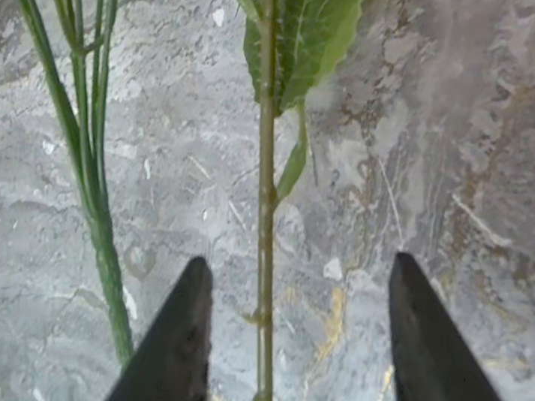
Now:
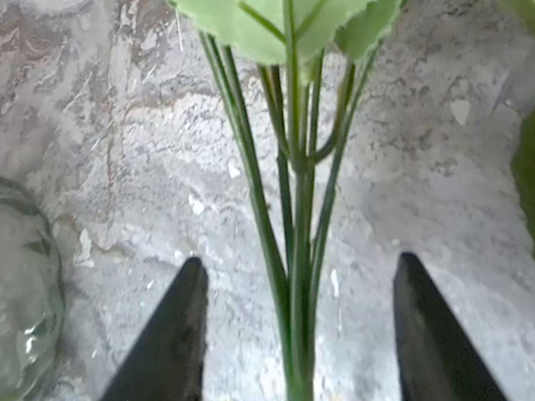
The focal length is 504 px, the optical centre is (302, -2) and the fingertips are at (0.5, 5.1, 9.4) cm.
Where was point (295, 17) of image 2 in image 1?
out of view
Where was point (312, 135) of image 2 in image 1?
[80, 31]
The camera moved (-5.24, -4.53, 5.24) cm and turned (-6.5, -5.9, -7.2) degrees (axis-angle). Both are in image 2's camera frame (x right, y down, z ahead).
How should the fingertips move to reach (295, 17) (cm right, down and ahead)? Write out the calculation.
Match in image 1: out of view, so can't triangulate
Depth by eye ≈ 9.2 cm
Right of the camera = (x − centre x) × depth ÷ focal length = (295 − 302) × 9.2 ÷ 504 = -0.1 cm
Down from the camera = (y − centre y) × depth ÷ focal length = (17 − (-2)) × 9.2 ÷ 504 = 0.3 cm
From the fingertips = (right, down, depth) − fingertips = (-0.1, 0.3, 9.2) − (0.5, 5.1, 9.4) = (-0.6, -4.8, -0.2) cm
Between the fingers? no
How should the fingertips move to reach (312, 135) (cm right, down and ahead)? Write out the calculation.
Match in image 1: (80, 31)
Lens distortion: small
Corrected for the turn = (80, 31) rotated by (6.5, 5.9, 7.2) degrees = (140, -50)
Shift in y = -50 − 135 = -185 px
Pixels from centre = -50 − (-2) = -48 px
Depth = (focal length × move down − pixels from centre × move ahead) ÷ shift = (504 × (-4.53) − (-48) × 5.24) ÷ (-185) = (-2283.12 − (-251.52)) ÷ (-185) = -2031.6 ÷ (-185) = 11.0 cm
Right of the camera ≈ 0.2 cm
Down from the camera ≈ 2.8 cm
From the fingertips = (right, down, depth) − fingertips = (0.2, 2.8, 11.0) − (0.5, 5.1, 9.4) = (-0.3, -2.3, 1.6) cm
Between the fingers? no
